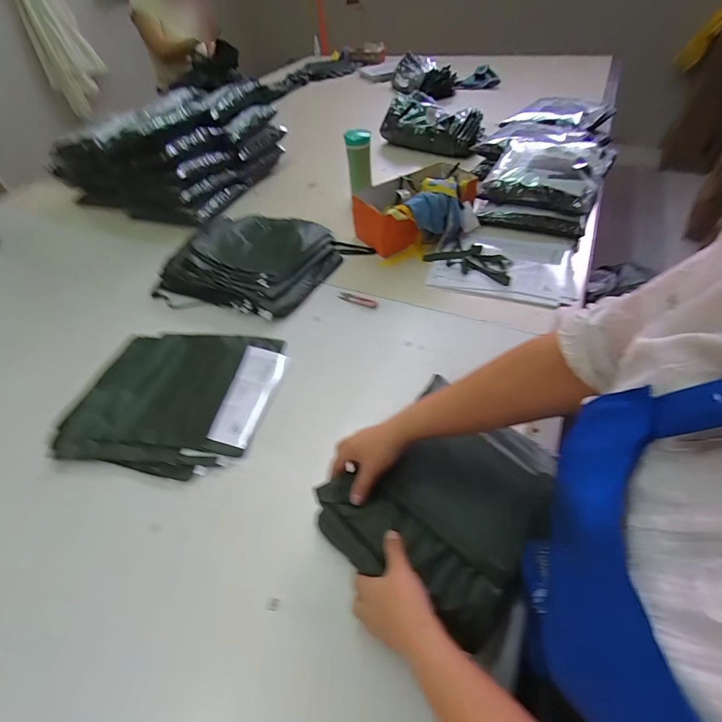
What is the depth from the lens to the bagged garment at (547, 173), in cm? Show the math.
Opposite edges: (479, 195), (615, 152)
Physical span across the line of sight ~ 39.9 cm
Span in pixels = sqrt((615 - 479)**2 + (195 - 152)**2) = 143 px
Focal length ~ 360 px
Distance = focal length * physical span / span in pixels = 360 * 39.9 / 143 = 100.4 cm
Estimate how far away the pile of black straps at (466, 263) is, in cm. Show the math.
Opposite edges: (424, 255), (510, 281)
Physical span across the line of sight ~ 22.3 cm
Span in pixels = sqrt((510 - 424)**2 + (281 - 255)**2) = 90 px
Distance = focal length * physical span / span in pixels = 360 * 22.3 / 90 = 89.2 cm
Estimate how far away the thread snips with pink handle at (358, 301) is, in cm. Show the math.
Opposite edges: (339, 294), (377, 306)
Physical span across the line of sight ~ 9.3 cm
Span in pixels = sqrt((377 - 339)**2 + (306 - 294)**2) = 40 px
Distance = focal length * physical span / span in pixels = 360 * 9.3 / 40 = 83.7 cm
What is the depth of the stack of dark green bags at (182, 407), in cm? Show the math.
Opposite edges: (53, 456), (283, 342)
Physical span across the line of sight ~ 49.0 cm
Span in pixels = sqrt((283 - 53)**2 + (456 - 342)**2) = 257 px
Distance = focal length * physical span / span in pixels = 360 * 49.0 / 257 = 68.6 cm
